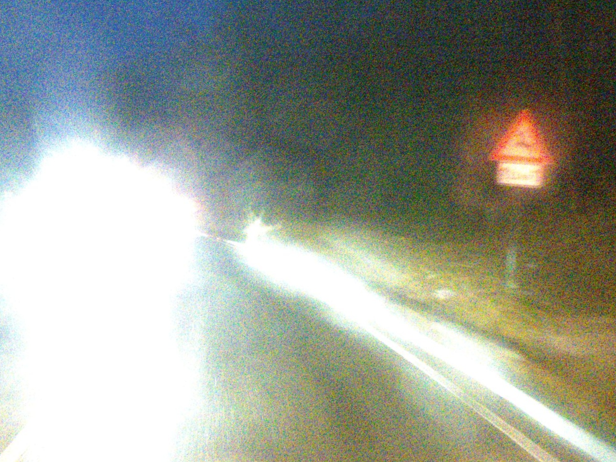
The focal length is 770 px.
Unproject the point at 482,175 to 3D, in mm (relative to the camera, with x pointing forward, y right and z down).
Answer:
(11452, 2553, -785)

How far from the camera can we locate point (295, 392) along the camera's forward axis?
687 centimetres

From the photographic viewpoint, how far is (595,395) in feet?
22.6

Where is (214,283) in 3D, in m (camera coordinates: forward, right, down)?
(17.60, -2.14, 1.14)

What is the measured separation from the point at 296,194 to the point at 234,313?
3060 cm

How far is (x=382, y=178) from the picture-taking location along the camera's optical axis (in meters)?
28.0

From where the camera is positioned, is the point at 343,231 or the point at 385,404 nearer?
the point at 385,404

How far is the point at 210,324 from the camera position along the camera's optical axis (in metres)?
10.8

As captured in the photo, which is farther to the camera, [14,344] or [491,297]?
[491,297]

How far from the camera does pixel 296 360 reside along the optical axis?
27.1 feet

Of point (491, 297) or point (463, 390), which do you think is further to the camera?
point (491, 297)

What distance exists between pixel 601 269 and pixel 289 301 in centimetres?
593

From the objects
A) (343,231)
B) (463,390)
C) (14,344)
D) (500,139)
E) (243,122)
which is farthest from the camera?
(243,122)

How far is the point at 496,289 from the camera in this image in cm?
1393

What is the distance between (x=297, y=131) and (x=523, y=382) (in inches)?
1266

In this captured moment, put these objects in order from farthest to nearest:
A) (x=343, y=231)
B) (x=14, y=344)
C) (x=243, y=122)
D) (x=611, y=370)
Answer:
1. (x=243, y=122)
2. (x=343, y=231)
3. (x=14, y=344)
4. (x=611, y=370)

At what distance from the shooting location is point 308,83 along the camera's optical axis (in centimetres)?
2674

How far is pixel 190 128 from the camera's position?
5934 cm

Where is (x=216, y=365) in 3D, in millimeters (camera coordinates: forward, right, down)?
(7992, -947, 1325)

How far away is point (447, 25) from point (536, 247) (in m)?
8.70

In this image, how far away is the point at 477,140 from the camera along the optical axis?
1144cm

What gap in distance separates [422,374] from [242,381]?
1882 millimetres

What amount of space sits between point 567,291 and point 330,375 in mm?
6835
